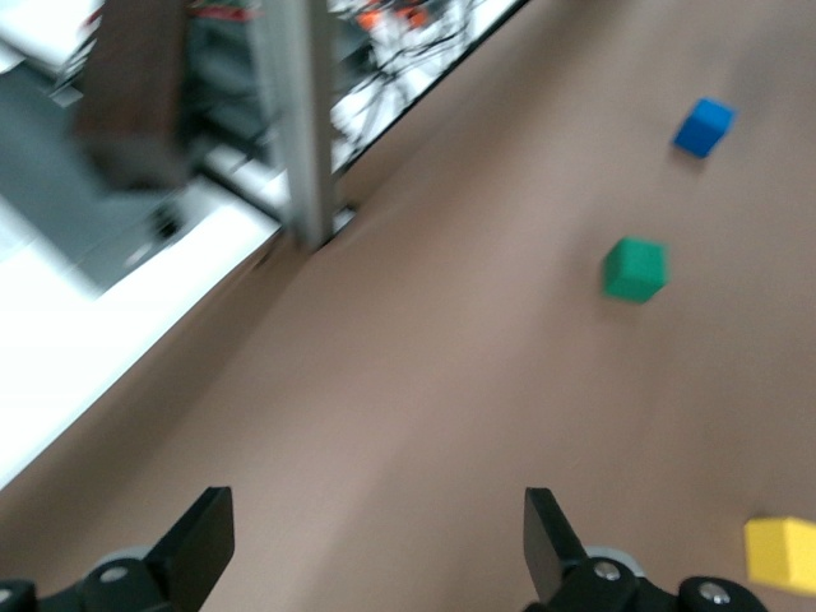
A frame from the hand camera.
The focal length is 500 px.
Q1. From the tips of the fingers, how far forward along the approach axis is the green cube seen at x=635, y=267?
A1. 14.4 in in the pointing direction.

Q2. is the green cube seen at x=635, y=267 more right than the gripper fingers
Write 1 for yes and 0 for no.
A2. 1

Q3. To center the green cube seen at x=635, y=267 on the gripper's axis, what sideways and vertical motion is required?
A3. Shift 9.7 in to the right and 3.1 in up.

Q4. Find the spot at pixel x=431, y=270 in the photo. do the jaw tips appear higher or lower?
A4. In the photo, the jaw tips appear lower than the spot at pixel x=431, y=270.

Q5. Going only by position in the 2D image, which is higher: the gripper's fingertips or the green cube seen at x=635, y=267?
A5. In the 2D image, the green cube seen at x=635, y=267 appears higher than the gripper's fingertips.

